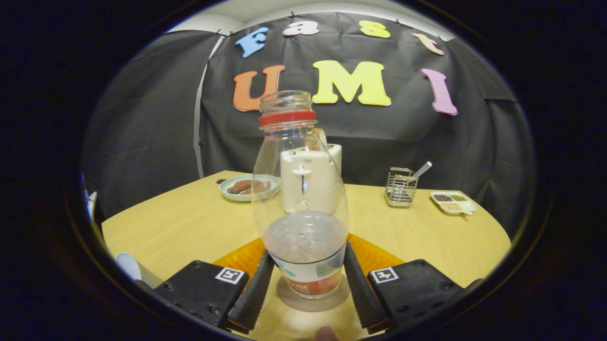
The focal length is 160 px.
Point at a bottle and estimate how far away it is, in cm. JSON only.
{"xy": [300, 210], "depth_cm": 8.1}
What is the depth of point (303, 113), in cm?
7.7
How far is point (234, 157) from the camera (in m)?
0.778
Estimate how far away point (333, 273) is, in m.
0.100
